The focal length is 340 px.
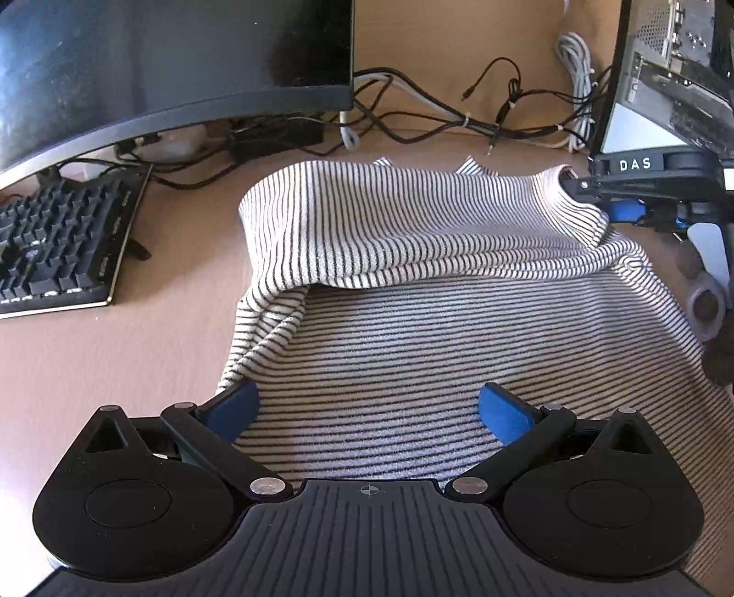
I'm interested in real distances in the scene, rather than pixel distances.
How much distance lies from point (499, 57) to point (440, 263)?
36.0 cm

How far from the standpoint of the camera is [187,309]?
0.634 feet

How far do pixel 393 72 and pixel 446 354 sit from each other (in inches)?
11.21

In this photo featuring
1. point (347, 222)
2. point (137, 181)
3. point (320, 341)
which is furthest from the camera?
point (137, 181)

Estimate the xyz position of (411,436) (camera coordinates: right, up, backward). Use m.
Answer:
(0.018, -0.055, -0.133)

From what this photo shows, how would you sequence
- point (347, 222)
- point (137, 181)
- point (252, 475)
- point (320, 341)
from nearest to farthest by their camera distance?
point (252, 475) < point (320, 341) < point (347, 222) < point (137, 181)

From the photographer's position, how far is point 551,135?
409mm

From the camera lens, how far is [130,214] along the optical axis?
0.688 feet

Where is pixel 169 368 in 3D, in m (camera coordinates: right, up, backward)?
(-0.110, -0.036, -0.164)

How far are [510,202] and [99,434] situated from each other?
0.27 meters

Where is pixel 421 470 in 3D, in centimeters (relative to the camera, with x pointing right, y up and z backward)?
(2.2, -6.7, -12.5)

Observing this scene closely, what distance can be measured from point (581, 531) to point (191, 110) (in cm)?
27.5

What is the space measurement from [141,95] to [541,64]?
18.70 inches

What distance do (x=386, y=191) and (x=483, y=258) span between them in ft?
0.25

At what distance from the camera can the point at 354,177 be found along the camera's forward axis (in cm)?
20.9

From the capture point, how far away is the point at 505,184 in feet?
0.81

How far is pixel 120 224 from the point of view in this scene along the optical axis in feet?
0.66

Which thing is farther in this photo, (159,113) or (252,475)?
(159,113)

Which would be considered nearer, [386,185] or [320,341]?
[320,341]

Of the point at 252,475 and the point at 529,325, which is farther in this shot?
the point at 529,325

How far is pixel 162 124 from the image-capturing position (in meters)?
0.19

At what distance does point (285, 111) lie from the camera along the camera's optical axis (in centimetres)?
19.5

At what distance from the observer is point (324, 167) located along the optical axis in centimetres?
20.6
